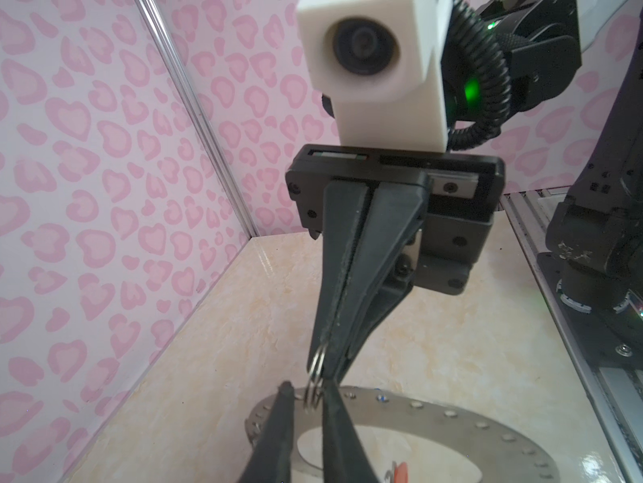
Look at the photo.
Operator: Point (x=294, y=110) vs point (x=2, y=74), which is nearer the lens?
Robot: point (x=2, y=74)
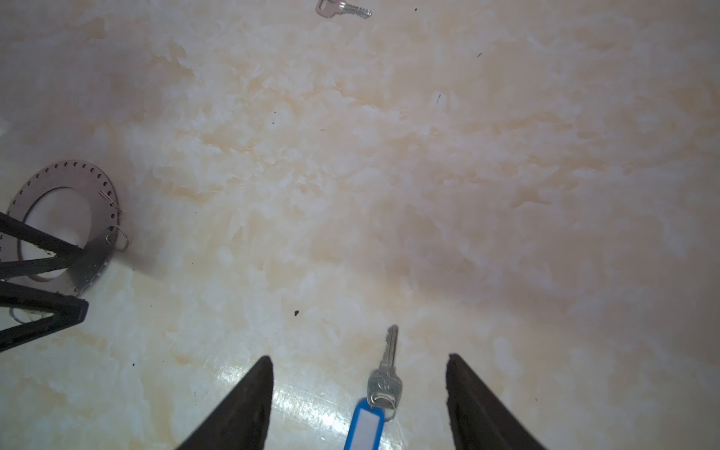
Operator: Point (x=162, y=114) vs point (x=636, y=65), which is nearer the lens?
Robot: point (x=636, y=65)
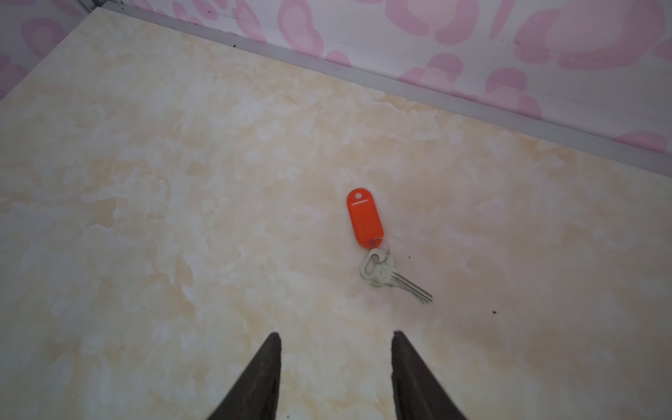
Operator: Point (x=186, y=299) vs point (x=88, y=32), which is nearer the lens?
Robot: point (x=186, y=299)
